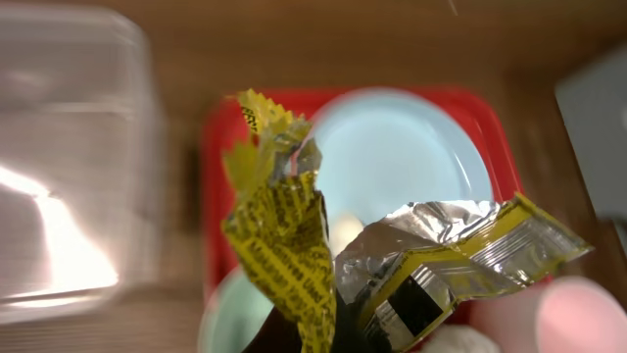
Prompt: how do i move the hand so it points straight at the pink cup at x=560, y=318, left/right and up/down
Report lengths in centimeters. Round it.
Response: 16 centimeters to the right, 10 centimeters down

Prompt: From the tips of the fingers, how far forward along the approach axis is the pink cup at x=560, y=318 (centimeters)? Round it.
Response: 7 centimeters

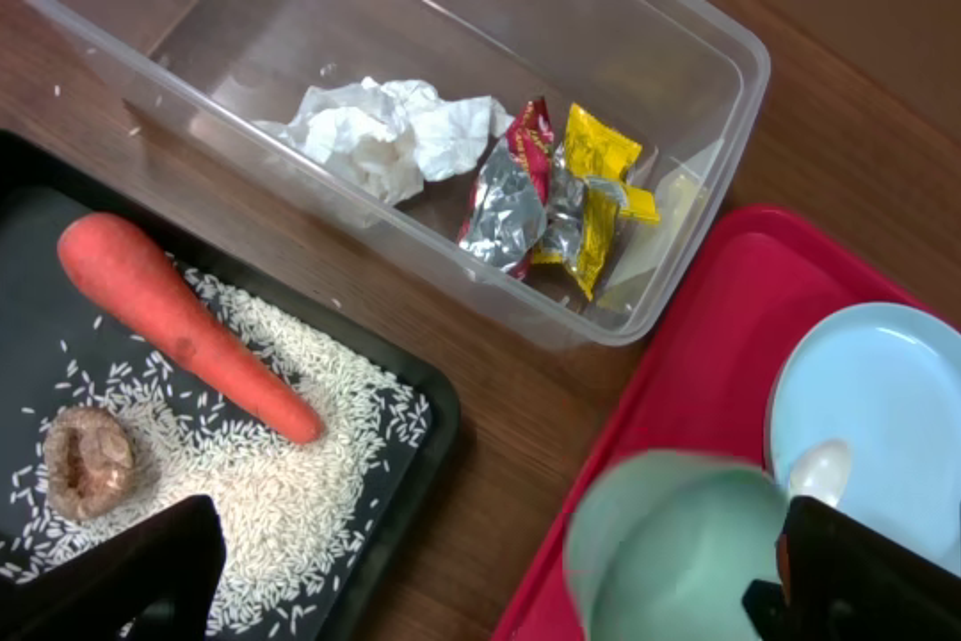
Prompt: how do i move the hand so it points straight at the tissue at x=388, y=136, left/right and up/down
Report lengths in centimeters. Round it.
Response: 6 centimeters to the left, 3 centimeters up

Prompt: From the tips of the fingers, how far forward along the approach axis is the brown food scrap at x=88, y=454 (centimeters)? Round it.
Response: 13 centimeters

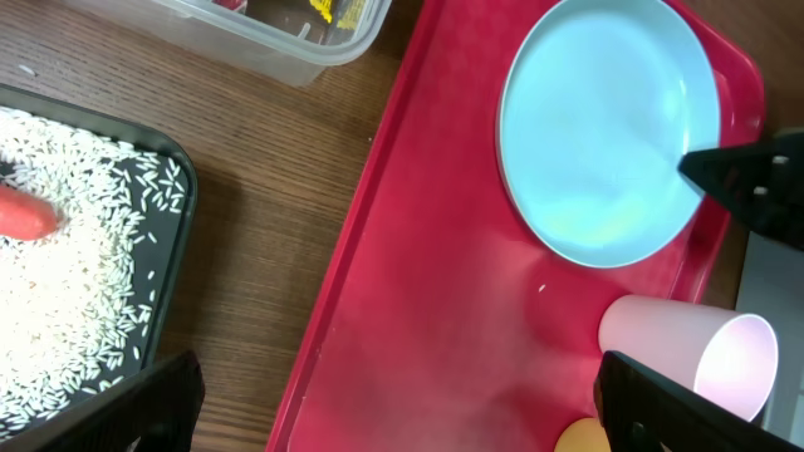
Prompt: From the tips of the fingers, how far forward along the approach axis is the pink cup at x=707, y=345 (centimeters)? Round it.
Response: 11 centimeters

